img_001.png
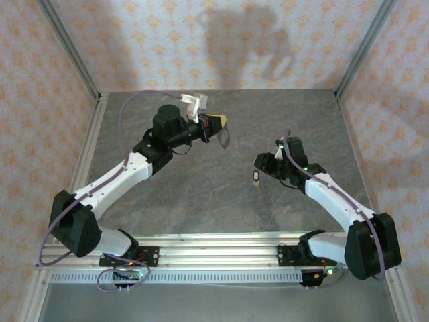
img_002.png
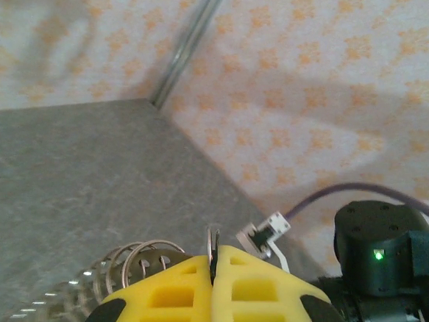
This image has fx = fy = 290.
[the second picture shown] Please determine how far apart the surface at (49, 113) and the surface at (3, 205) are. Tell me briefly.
It's about 23.7 centimetres.

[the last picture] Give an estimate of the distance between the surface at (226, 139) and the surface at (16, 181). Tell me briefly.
Close to 48.7 centimetres.

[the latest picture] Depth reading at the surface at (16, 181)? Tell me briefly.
I'd say 42.6 centimetres.

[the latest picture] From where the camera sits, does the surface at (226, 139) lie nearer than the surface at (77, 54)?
no

